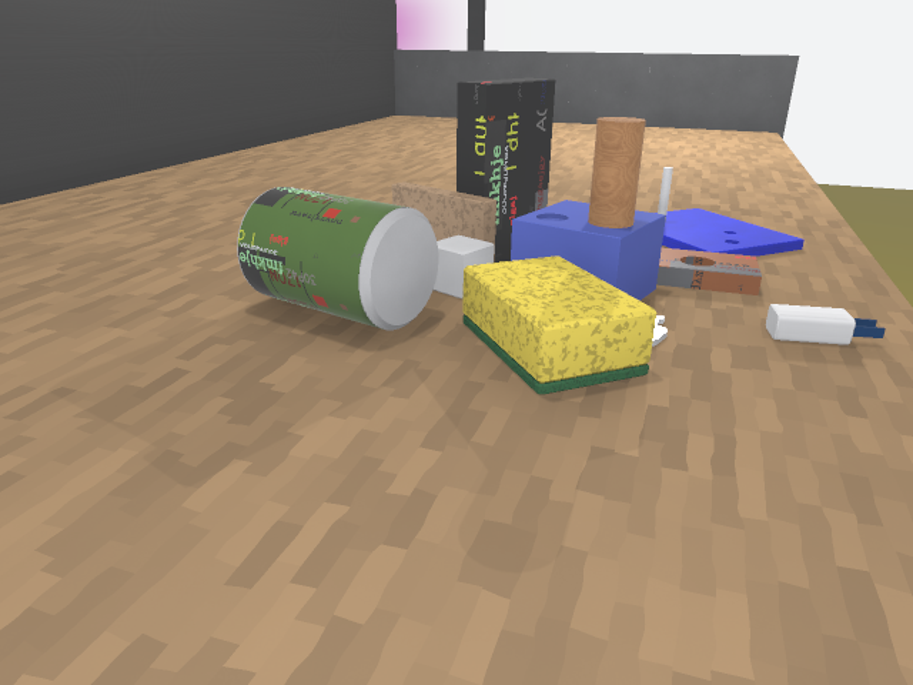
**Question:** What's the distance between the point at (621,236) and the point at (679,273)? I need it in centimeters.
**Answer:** 10

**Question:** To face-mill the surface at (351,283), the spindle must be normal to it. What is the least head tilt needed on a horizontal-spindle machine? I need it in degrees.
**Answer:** 1

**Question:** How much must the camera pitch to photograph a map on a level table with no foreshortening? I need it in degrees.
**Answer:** 66

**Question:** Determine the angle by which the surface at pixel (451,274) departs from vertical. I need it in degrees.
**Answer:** 0

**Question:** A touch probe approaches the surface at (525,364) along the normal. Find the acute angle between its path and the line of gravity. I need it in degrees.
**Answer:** 88

